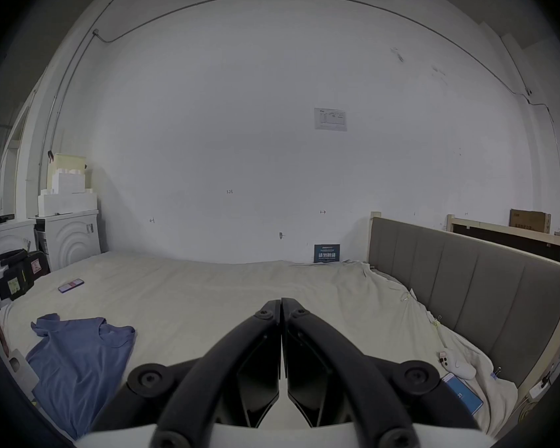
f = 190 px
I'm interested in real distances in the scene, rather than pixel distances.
Q: What distance separates pixel (323, 239) from pixel (290, 182)? Roughly is fine. Tell me briefly.
A: Best guess: 0.43 m.
Q: What is the distance between pixel (159, 126) and pixel (433, 302), measured point to point? Roughly is fine. Tell me briefly.
A: It comes to 1.91 m.
Q: Estimate how far from the lens pixel (191, 167) is. Roughly is fine. Tell me briefly.
A: Depth: 1.18 m.
Q: How much farther into the scene does pixel (159, 126) lie than pixel (433, 302)? Roughly is fine. Tell me briefly.
A: My estimate is 0.66 m.
Q: Depth reading at pixel (290, 182)? Roughly is fine. Tell me briefly.
A: It's about 1.19 m away.
Q: Verify: pixel (351, 135) has smaller depth from the camera than pixel (297, 274). Reply YES or NO.
A: NO
